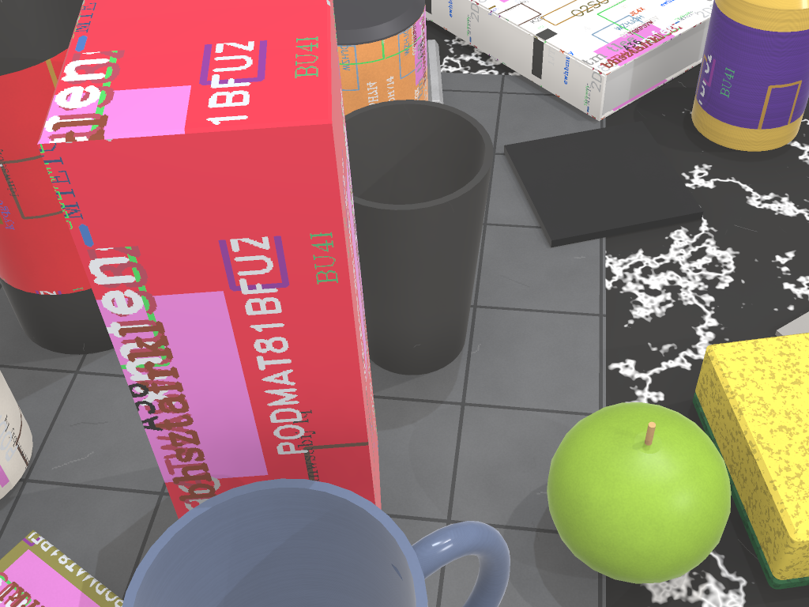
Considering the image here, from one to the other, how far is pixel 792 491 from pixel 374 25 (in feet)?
0.817

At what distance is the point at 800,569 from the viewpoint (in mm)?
363

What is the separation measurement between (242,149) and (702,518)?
0.685ft

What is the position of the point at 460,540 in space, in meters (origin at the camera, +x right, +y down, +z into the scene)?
(0.016, 0.068, 0.290)

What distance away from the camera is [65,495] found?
415 millimetres

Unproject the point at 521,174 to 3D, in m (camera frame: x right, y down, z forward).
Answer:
(0.063, -0.069, 0.539)

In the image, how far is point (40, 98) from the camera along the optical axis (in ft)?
1.229

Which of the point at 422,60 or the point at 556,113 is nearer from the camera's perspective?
the point at 422,60

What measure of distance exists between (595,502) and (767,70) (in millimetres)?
283

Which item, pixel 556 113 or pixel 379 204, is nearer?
pixel 379 204

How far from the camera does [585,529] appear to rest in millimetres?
348

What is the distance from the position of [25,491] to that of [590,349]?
0.252 meters

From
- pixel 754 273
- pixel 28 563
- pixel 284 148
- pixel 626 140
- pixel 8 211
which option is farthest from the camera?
pixel 626 140

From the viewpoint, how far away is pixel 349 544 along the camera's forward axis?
0.301 m

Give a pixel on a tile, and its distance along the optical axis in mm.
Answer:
[600, 183], 531 mm

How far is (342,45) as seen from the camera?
1.403 feet

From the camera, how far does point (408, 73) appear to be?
17.72 inches

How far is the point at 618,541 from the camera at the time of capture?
0.341m
